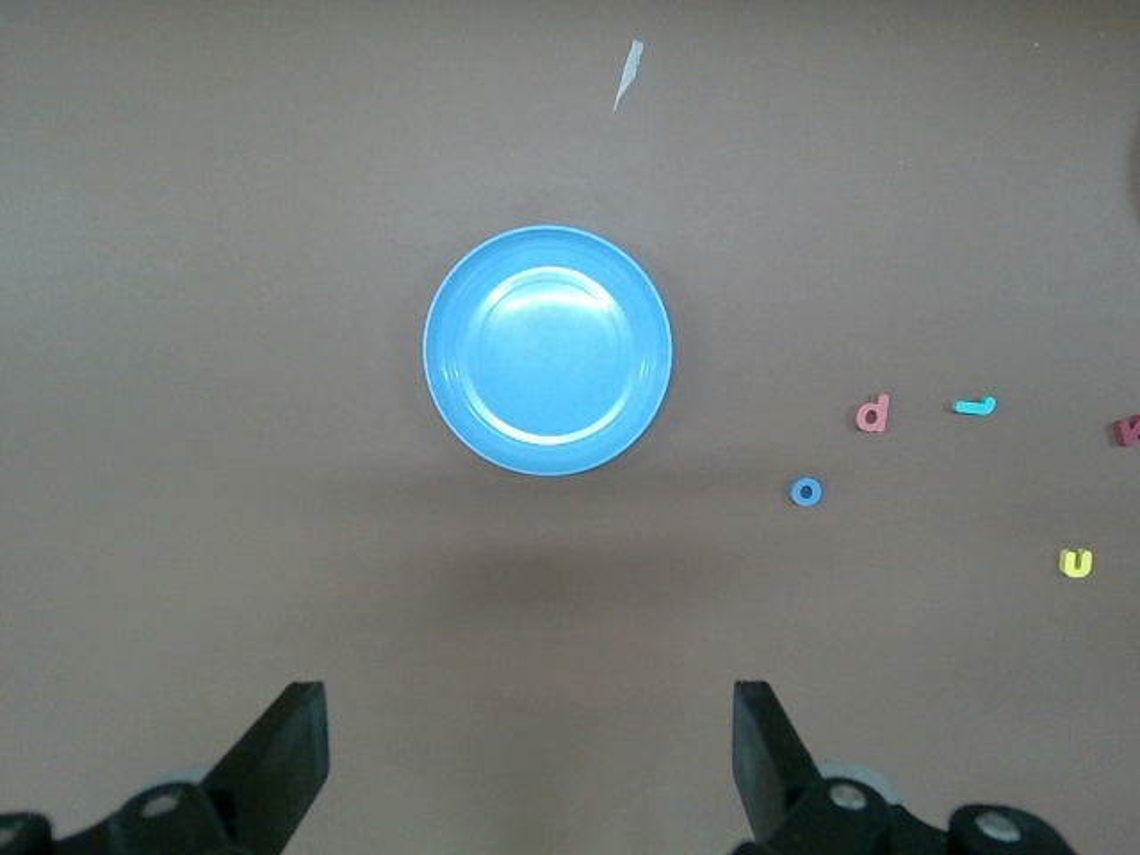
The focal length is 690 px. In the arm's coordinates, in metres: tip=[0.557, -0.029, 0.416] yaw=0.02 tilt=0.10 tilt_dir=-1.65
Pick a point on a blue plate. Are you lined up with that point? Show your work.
Blue plate: at (549, 350)
Where the gripper would land: (567, 417)
Error right in the image ≈ -0.014 m
Error up in the image ≈ 0.055 m
Image right, in the arm's axes = (cos(yaw), sin(yaw)) = (cos(0.02), sin(0.02)) = (1.000, 0.020)
Image up, in the arm's axes = (-sin(yaw), cos(yaw)) = (-0.020, 1.000)
Move = error right · image right + error up · image up = -0.014 · (1.000, 0.020) + 0.055 · (-0.020, 1.000) = (-0.015, 0.055) m
New position = tip + move = (0.557, -0.029) + (-0.015, 0.055) = (0.542, 0.026) m
Distance to move = √((-0.015)² + 0.055²) = 0.057 m
Lined up (within 0.02 m)? 0.057 ≥ 0.02, so no
